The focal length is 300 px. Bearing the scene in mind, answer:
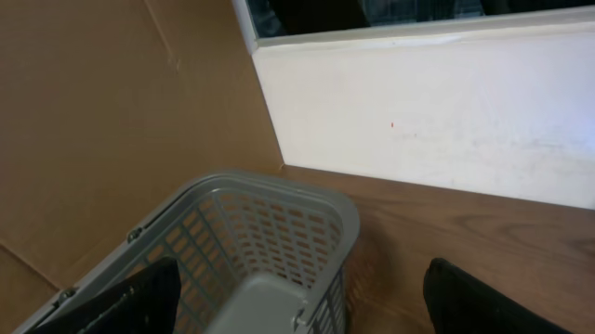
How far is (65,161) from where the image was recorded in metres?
0.449

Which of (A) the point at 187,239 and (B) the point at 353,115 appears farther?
(B) the point at 353,115

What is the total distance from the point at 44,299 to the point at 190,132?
1.191 feet

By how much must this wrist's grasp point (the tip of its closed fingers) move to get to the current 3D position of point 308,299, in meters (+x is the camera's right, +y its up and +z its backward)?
(0.009, -0.091, -0.190)

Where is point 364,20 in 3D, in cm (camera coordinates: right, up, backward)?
(13.8, 31.2, -63.7)

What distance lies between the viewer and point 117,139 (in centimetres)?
50.9

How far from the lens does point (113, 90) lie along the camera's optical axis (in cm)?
49.3

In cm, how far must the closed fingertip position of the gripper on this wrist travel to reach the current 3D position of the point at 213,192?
43.1

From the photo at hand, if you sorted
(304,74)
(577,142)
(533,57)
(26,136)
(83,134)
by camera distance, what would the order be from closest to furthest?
(26,136)
(83,134)
(533,57)
(577,142)
(304,74)

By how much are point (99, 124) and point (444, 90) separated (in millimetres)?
630

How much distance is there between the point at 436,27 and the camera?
566 millimetres

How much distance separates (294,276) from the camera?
557 millimetres

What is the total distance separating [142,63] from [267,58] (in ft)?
1.013

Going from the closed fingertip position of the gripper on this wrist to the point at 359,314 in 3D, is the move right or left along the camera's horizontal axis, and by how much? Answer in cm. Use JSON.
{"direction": "right", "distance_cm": 10.8}

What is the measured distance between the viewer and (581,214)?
0.599m

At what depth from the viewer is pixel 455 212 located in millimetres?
671

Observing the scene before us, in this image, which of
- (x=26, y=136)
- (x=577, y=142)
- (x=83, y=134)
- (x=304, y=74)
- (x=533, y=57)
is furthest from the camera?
(x=304, y=74)

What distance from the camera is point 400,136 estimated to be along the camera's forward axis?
70.9 centimetres

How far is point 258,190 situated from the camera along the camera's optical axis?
0.461 m

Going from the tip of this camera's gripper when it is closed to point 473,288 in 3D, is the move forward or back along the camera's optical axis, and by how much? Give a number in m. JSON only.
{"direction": "back", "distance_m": 0.026}

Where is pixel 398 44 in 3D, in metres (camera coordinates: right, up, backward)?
(0.193, 0.243, -0.590)

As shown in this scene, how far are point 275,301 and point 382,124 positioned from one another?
45.1 centimetres

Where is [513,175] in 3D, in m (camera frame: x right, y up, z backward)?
(0.456, -0.018, -0.638)

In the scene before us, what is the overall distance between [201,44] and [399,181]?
574 millimetres

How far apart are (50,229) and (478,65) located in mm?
759

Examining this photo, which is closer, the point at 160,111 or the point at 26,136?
the point at 26,136

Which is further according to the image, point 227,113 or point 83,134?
point 227,113
